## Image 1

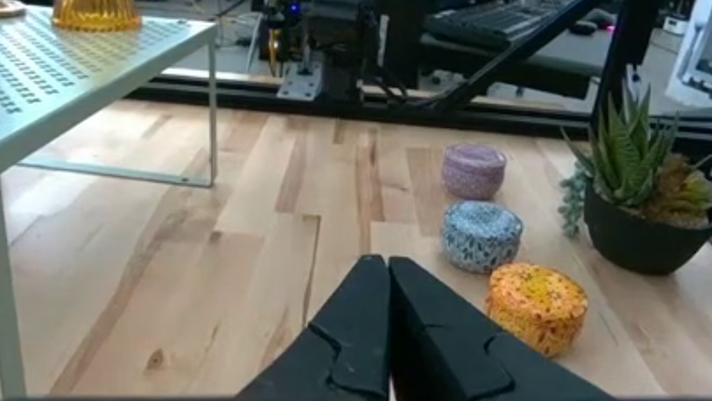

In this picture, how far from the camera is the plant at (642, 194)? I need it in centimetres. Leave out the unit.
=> 45.4
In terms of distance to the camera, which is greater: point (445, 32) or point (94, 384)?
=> point (445, 32)
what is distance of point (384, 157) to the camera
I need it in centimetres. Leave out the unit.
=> 64.4
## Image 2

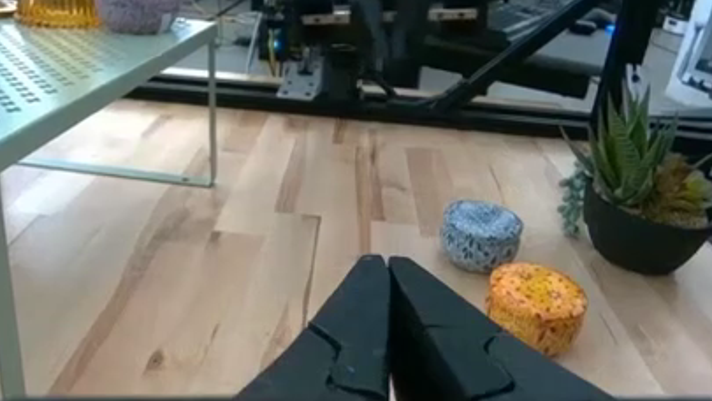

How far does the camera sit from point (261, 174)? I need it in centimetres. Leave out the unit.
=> 57.9
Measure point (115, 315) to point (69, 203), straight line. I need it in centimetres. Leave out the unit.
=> 17.1
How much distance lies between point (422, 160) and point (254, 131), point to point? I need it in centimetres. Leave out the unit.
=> 20.2
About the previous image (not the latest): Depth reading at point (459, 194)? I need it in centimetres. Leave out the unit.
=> 59.1
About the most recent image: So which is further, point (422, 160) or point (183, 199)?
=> point (422, 160)
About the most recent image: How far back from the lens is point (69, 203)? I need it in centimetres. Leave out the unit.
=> 50.2
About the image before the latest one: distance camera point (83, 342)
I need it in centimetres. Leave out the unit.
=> 35.7
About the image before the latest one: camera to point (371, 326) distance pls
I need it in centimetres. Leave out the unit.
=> 7.6
